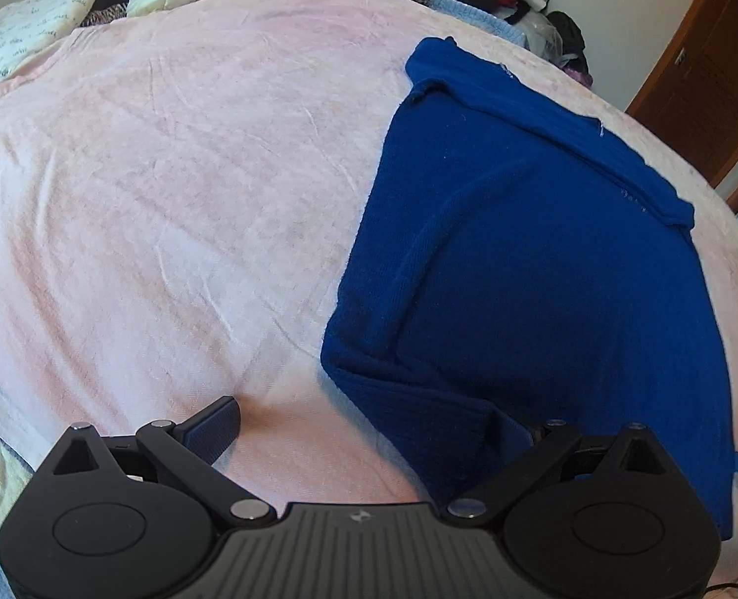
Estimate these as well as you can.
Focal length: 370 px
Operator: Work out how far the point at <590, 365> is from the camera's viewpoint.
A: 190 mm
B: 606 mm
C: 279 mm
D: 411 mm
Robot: A
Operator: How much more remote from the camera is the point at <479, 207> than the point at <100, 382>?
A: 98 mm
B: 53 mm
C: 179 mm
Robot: A
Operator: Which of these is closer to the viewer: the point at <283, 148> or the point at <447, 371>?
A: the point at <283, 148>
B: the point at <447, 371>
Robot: B
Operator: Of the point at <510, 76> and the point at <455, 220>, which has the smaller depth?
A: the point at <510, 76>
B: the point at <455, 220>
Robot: B
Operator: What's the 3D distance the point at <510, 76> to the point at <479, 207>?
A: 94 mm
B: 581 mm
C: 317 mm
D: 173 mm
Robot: C
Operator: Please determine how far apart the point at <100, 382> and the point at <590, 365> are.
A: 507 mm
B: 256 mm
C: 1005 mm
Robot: B
